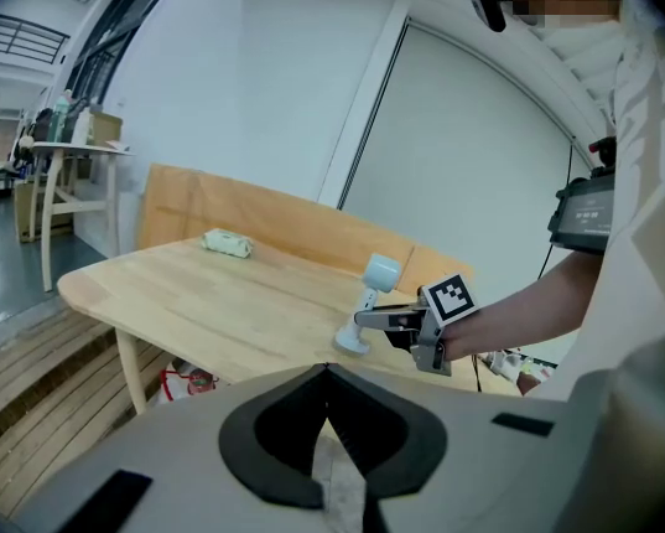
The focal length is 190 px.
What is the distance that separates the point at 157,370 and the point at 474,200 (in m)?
1.731

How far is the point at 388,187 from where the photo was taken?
107.7cm

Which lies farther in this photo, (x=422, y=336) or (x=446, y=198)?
(x=446, y=198)

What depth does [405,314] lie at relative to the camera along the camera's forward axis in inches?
10.62

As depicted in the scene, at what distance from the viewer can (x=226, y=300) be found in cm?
36.6

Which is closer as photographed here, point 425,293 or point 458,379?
point 425,293

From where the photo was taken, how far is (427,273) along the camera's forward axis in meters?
0.962

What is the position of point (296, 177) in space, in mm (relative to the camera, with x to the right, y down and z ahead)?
(-179, -453, 894)

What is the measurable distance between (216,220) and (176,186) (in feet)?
1.126

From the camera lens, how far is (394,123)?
97.4 cm

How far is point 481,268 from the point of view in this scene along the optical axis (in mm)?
1166

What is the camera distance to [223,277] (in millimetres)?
453

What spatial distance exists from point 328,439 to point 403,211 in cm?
116.7

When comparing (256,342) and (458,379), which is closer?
(256,342)

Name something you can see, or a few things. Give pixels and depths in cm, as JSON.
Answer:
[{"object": "small pale-green roll", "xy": [228, 244], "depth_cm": 58.6}, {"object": "fan", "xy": [380, 274], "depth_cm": 30.3}]

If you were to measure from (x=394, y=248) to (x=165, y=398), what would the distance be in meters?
1.059

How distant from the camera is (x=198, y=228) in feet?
2.907

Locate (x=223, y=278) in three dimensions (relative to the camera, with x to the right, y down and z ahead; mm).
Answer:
(-286, 30, 446)
